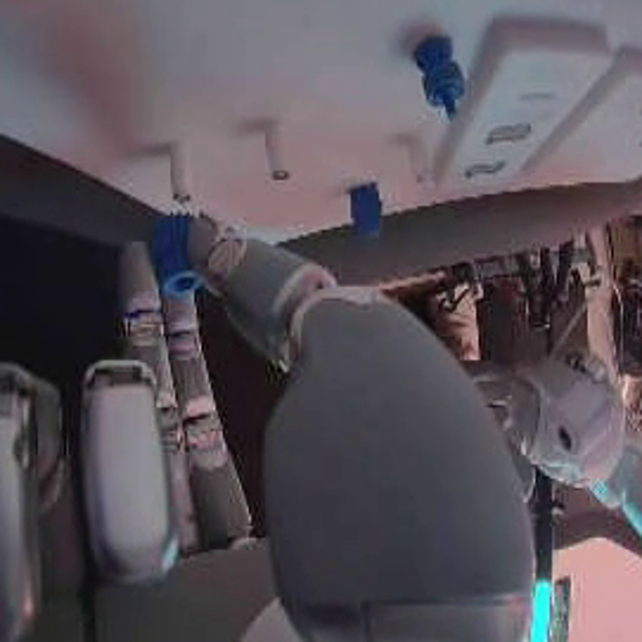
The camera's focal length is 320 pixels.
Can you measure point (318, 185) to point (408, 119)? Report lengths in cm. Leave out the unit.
6.5
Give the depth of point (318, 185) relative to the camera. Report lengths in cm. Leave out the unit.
18.5
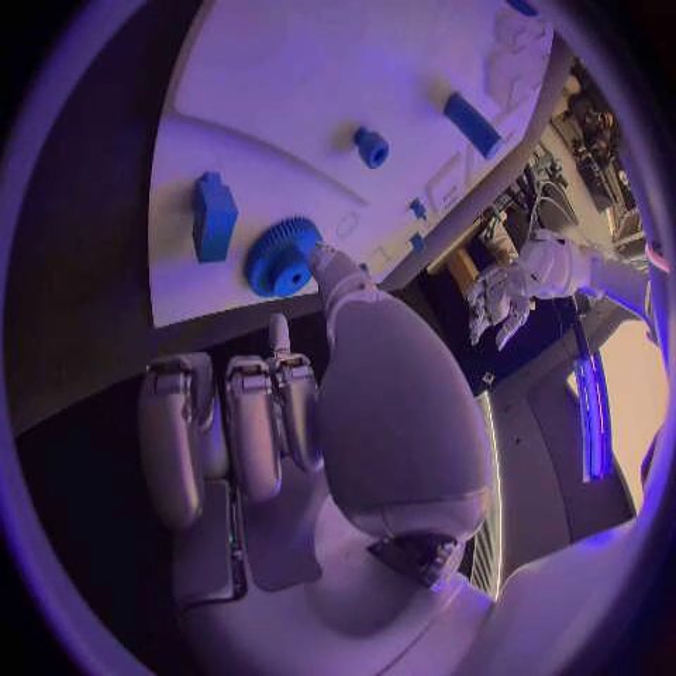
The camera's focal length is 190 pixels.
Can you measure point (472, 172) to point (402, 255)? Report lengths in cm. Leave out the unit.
17.3
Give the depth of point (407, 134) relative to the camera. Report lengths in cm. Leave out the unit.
9.0
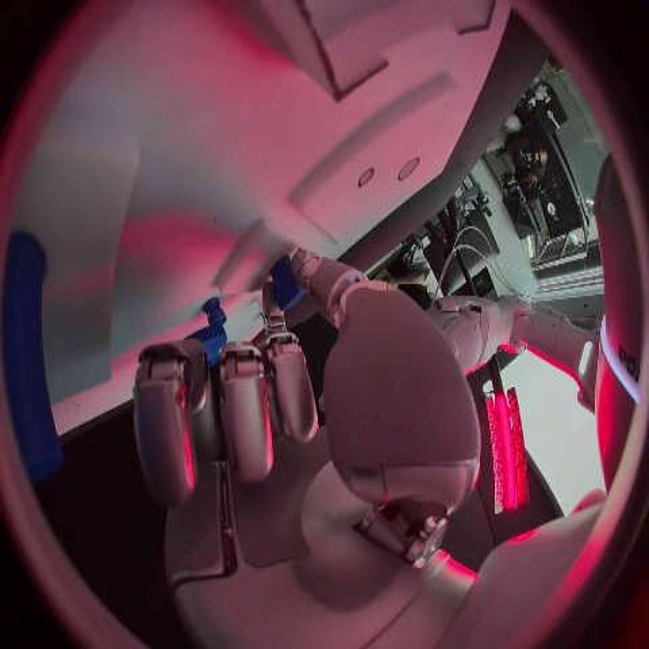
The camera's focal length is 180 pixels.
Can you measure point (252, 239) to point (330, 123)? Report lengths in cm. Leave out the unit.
6.2
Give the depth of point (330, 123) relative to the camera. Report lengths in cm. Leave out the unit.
6.1
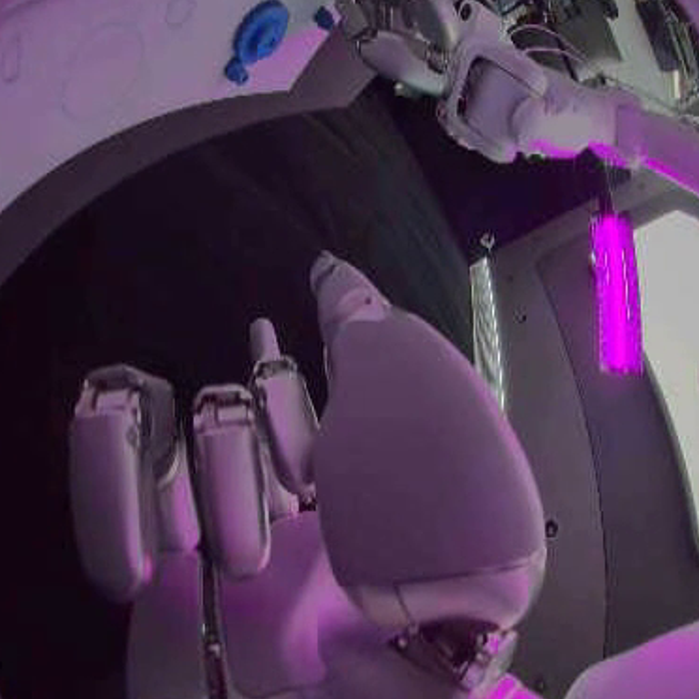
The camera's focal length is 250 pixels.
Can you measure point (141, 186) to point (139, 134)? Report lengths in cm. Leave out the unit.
5.2
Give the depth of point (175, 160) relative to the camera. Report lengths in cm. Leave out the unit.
22.6
